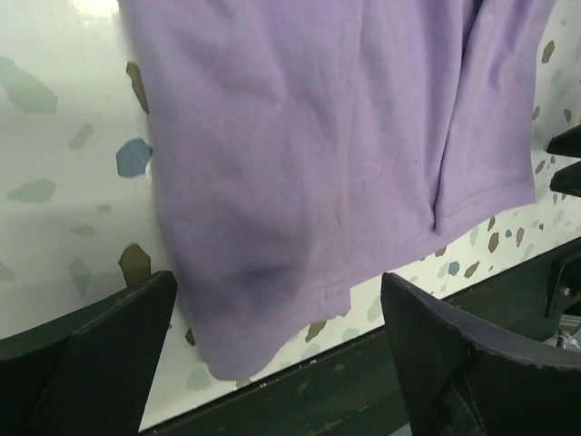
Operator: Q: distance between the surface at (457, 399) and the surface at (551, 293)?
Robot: 14.9 inches
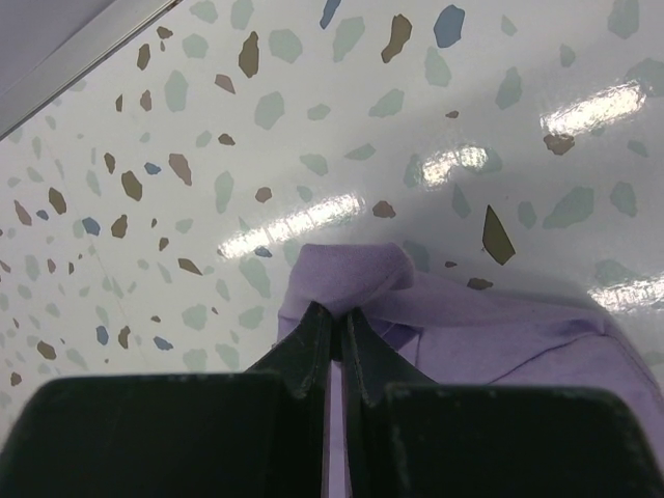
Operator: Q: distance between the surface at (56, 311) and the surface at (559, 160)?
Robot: 13.6 inches
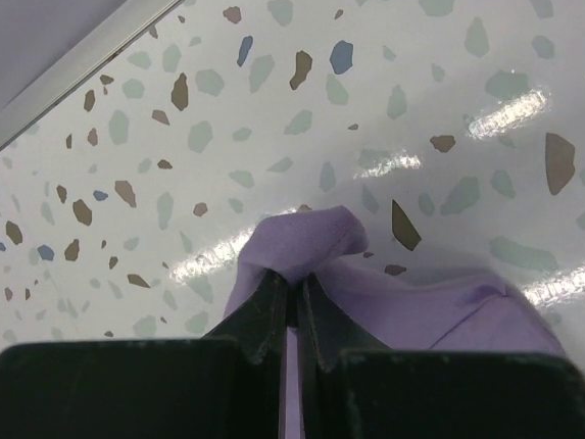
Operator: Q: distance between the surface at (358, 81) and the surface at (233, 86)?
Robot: 2.7 inches
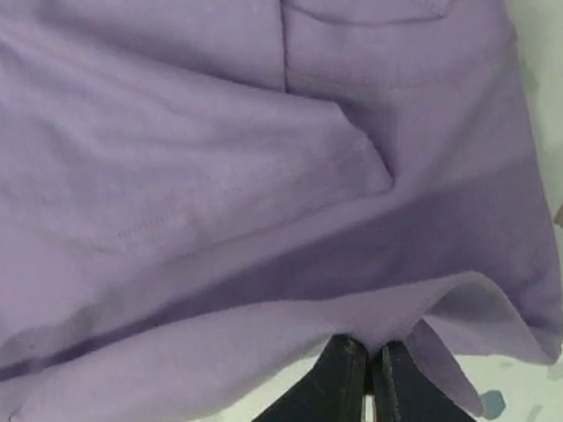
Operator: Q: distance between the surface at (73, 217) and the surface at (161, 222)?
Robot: 1.6 inches
